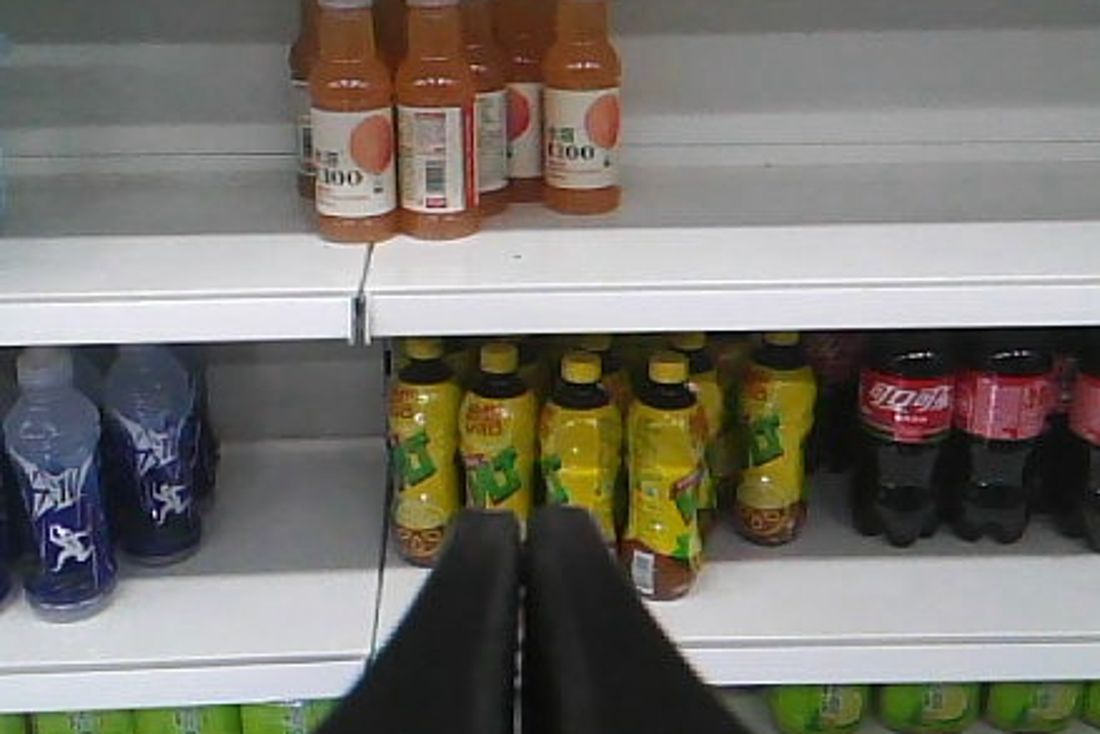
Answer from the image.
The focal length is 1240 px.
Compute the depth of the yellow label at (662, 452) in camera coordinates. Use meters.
about 0.986 meters
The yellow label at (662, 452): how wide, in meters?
about 0.056 meters
